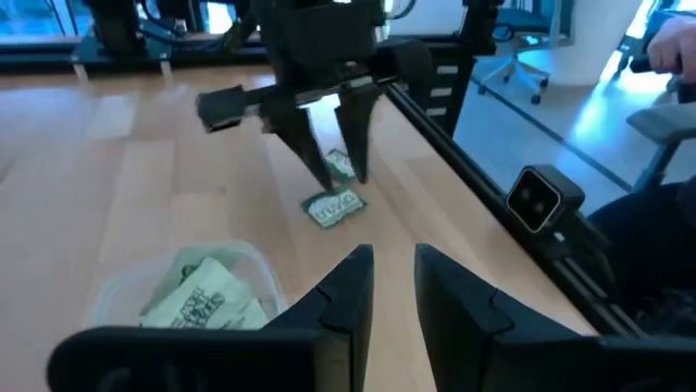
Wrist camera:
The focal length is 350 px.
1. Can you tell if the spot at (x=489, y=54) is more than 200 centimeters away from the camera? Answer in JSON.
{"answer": false}
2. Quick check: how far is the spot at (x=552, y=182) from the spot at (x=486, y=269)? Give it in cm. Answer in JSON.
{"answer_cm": 8.6}
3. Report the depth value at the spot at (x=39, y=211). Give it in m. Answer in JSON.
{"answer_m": 0.289}
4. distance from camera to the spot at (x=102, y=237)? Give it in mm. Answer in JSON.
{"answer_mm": 273}
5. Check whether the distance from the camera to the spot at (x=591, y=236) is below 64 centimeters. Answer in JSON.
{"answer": true}
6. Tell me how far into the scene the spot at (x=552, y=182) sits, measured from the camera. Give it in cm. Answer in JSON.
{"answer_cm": 27.5}
